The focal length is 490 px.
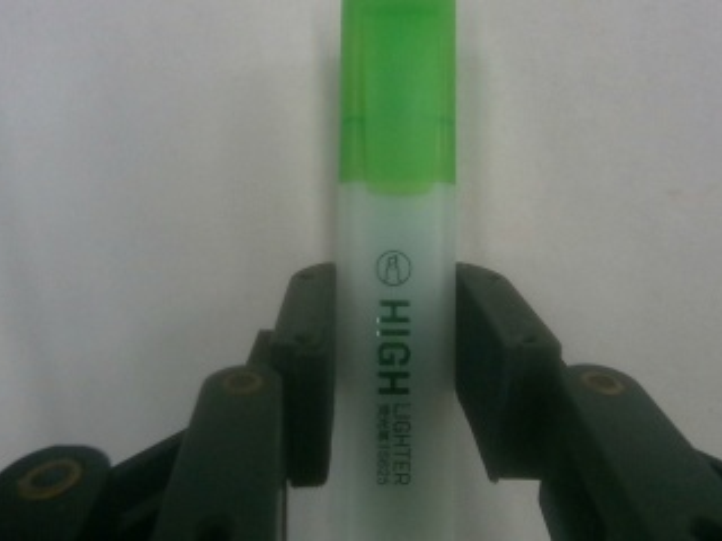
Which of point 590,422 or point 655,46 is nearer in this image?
point 590,422

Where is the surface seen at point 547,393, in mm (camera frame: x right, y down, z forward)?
(27, 18, 71)

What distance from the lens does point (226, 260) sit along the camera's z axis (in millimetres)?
122

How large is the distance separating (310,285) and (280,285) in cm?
3.5

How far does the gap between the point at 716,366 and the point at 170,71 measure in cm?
15.5

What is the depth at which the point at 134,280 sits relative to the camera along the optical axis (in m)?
0.122

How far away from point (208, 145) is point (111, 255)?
1.46 inches

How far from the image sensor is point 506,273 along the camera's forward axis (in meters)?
0.123

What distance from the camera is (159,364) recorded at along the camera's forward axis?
4.76 inches

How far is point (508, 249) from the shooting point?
12.3 centimetres

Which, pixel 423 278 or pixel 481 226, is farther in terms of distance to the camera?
pixel 481 226

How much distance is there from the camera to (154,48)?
124 mm

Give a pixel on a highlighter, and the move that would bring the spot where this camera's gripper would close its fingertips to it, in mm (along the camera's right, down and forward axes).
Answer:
[398,226], offset (0, -14, -29)

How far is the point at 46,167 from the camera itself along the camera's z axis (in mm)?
123

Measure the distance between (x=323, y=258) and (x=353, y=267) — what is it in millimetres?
39

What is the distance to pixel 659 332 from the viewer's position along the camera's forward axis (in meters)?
0.122

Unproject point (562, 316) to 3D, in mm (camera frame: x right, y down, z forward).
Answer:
(50, 11, 122)

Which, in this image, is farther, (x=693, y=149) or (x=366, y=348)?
(x=693, y=149)
